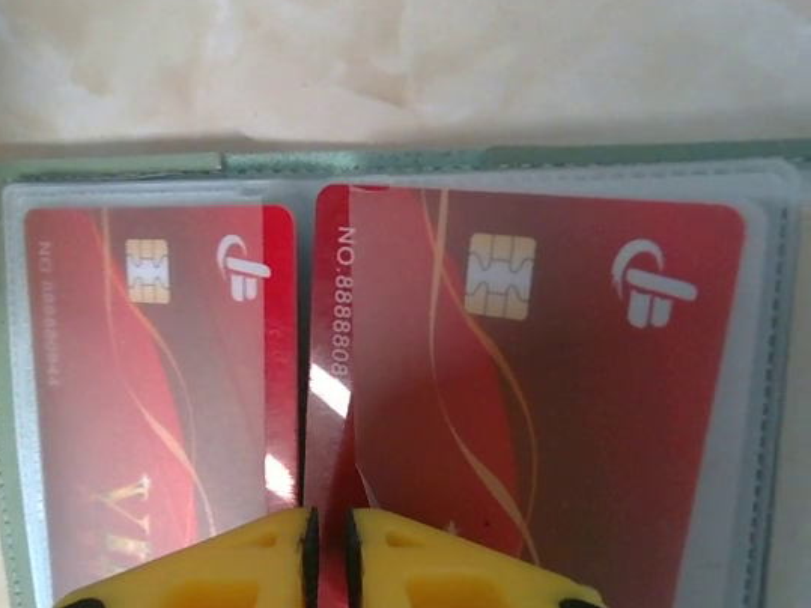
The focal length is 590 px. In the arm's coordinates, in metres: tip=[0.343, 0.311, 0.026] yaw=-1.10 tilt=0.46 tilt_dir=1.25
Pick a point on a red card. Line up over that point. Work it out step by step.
Red card: at (164, 306)
Where the gripper would land: (334, 535)
Offset right in the picture ≈ -0.030 m
Offset up in the picture ≈ 0.036 m
Picture right, in the arm's axes = (cos(yaw), sin(yaw)) = (cos(-1.10), sin(-1.10)) = (0.454, -0.891)
Picture up, in the arm's axes = (-sin(yaw), cos(yaw)) = (0.891, 0.454)
Move = offset right × picture right + offset up × picture up = -0.030 × (0.454, -0.891) + 0.036 × (0.891, 0.454) = (0.018, 0.043) m
Goal = tip + move = (0.343, 0.311) + (0.018, 0.043) = (0.361, 0.354) m
Length of the move = √(0.018² + 0.043²) = 0.047 m
Lined up already (within 0.02 m)? 0.047 ≥ 0.02, so no
